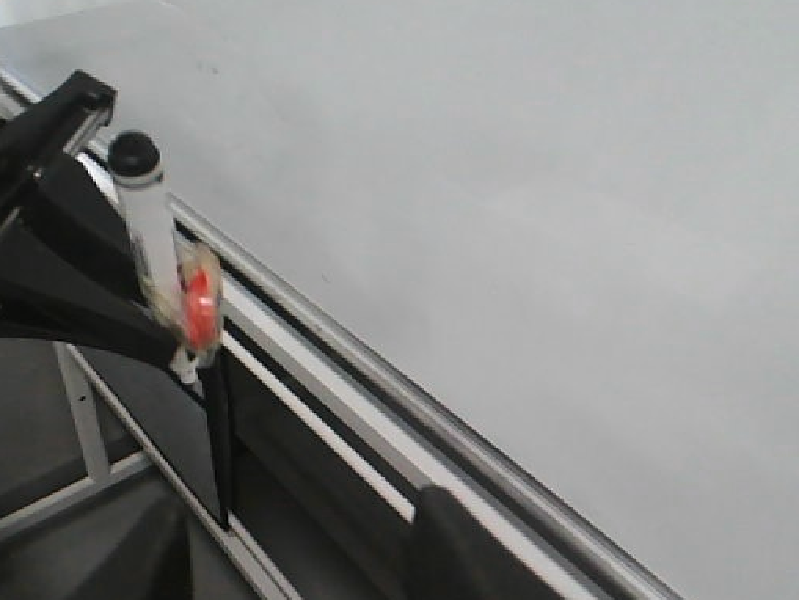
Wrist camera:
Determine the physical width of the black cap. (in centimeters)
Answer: 1.2 centimetres
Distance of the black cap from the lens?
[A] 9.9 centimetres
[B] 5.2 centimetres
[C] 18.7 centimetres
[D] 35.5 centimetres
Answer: C
